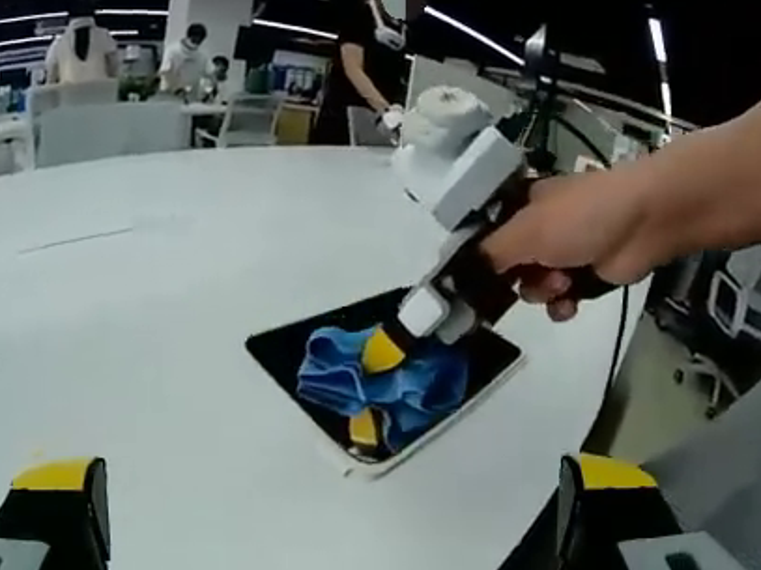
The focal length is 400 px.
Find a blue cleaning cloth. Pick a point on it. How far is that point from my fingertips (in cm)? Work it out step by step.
Where the fingertips would meet: pixel (319, 460), depth ~ 12.4 cm
Blue cleaning cloth: pixel (414, 395), depth ~ 26.6 cm
Ahead = object depth - fingertip depth = 26.6 - 12.4 = 14.2 cm
Right of the fingertips ~ 6.2 cm
Down from the fingertips ~ 1.1 cm
Straight-line distance = sqrt(ahead**2 + right**2 + down**2) = sqrt(14.2**2 + 6.2**2 + 1.1**2) = 15.5 cm
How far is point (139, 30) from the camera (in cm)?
442.6
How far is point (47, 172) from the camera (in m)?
0.905
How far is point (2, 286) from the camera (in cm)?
37.9
